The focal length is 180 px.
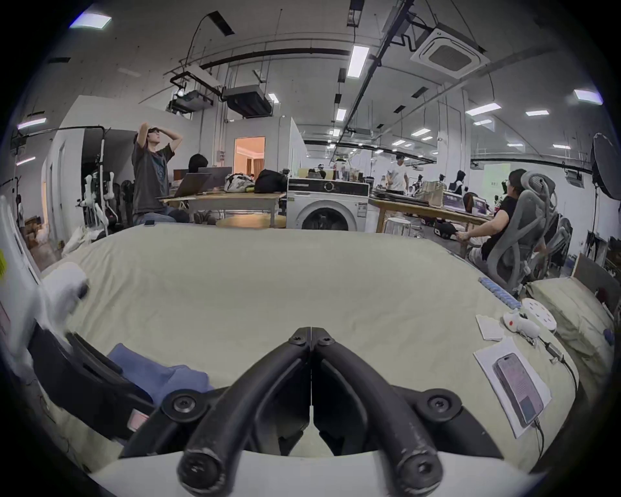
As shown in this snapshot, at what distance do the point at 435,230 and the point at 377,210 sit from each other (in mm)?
3182

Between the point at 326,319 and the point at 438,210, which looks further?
the point at 438,210

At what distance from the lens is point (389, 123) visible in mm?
6830

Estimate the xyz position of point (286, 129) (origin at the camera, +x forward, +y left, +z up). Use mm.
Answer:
(5297, 800, 3979)

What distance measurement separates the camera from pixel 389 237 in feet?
3.184

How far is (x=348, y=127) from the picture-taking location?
23.140 feet

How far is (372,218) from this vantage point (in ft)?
4.478

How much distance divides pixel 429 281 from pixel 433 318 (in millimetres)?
197

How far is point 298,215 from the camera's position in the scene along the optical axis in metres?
1.315

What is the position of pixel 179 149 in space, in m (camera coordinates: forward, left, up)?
(4.098, 3.935, 2.971)

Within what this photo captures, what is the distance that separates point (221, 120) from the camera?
15.469ft

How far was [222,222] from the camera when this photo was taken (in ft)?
5.430

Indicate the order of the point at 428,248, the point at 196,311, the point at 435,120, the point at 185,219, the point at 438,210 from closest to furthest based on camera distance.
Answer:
the point at 196,311 < the point at 428,248 < the point at 438,210 < the point at 185,219 < the point at 435,120

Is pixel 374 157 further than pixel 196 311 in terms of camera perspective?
Yes

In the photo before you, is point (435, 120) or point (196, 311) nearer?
point (196, 311)

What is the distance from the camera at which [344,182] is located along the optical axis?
122.2cm

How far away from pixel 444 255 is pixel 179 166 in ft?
20.448

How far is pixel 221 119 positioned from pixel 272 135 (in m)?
1.927

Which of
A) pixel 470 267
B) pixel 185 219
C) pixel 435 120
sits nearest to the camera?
pixel 470 267

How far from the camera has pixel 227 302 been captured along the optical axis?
0.364m

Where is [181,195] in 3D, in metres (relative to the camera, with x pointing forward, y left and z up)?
(1.115, 0.956, 0.392)

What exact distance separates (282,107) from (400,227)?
7.687 meters

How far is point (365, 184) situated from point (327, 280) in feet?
3.213
